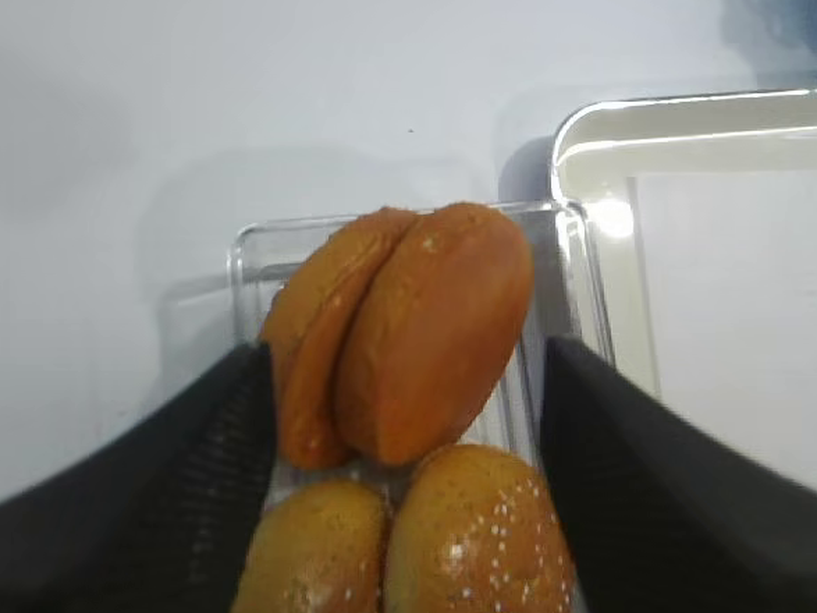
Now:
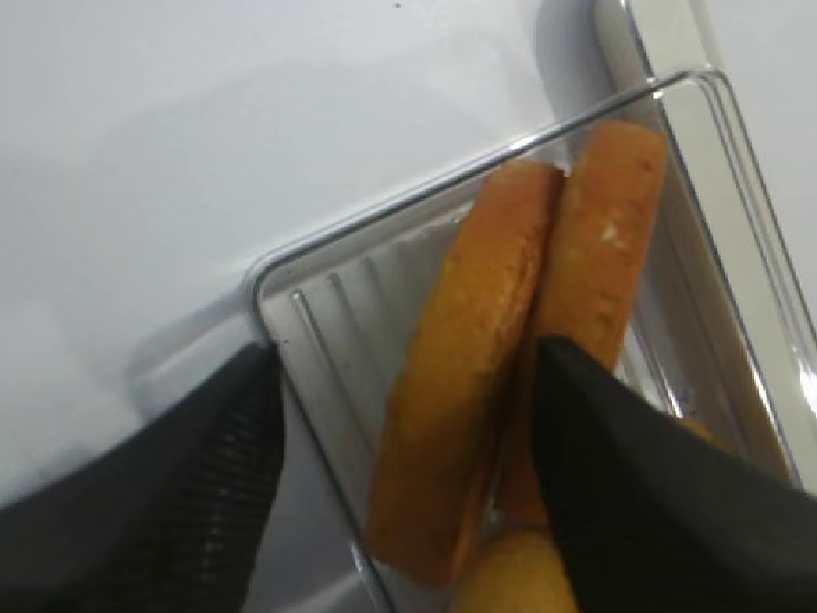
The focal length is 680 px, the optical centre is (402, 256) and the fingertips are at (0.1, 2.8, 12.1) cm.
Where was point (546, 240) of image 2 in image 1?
[396, 243]
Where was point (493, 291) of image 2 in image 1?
[350, 251]
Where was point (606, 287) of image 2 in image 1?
[412, 270]
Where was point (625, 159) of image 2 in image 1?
[460, 214]
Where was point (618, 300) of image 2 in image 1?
[417, 277]
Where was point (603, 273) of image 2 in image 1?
[414, 262]
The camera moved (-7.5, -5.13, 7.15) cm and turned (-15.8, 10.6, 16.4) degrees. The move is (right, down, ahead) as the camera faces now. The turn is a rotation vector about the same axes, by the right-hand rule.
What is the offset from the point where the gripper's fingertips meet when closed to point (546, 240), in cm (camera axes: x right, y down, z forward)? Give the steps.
Same point in image 1: (396, 243)
Lens distortion: small
Without the rotation = (396, 243) rotated by (15.8, -10.6, -16.4) degrees = (235, 71)
Disparity in x = 235 − 546 = -311 px
Pixels from centre = 235 − 402 = -167 px
Depth = (focal length × move right − pixels from centre × move ahead) / disparity = (680 × (-7.5) − (-167) × 7.15) / (-311) = (-5100 − (-1194.05)) / (-311) = -3905.95 / (-311) = 12.6 cm
Right of the camera = (x − centre x) × depth / focal length = (546 − 402) × 12.6 / 680 = 2.7 cm
Down from the camera = (y − centre y) × depth / focal length = (240 − 256) × 12.6 / 680 = -0.3 cm
Offset = (right, down, depth) − fingertips = (2.7, -0.3, 12.6) − (0.1, 2.8, 12.1) = (2.6, -3.1, 0.5) cm
Between the fingers? no
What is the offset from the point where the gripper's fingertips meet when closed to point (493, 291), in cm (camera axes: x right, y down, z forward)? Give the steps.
Same point in image 1: (350, 251)
Lens distortion: small
Without the rotation = (350, 251) rotated by (15.8, -10.6, -16.4) degrees = (189, 92)
Disparity in x = 189 − 493 = -304 px
Pixels from centre = 189 − 402 = -213 px
Depth = (focal length × move right − pixels from centre × move ahead) / disparity = (680 × (-7.5) − (-213) × 7.15) / (-304) = (-5100 − (-1522.95)) / (-304) = -3577.05 / (-304) = 11.8 cm
Right of the camera = (x − centre x) × depth / focal length = (493 − 402) × 11.8 / 680 = 1.6 cm
Down from the camera = (y − centre y) × depth / focal length = (291 − 256) × 11.8 / 680 = 0.6 cm
Offset = (right, down, depth) − fingertips = (1.6, 0.6, 11.8) − (0.1, 2.8, 12.1) = (1.5, -2.2, -0.3) cm
Between the fingers? no
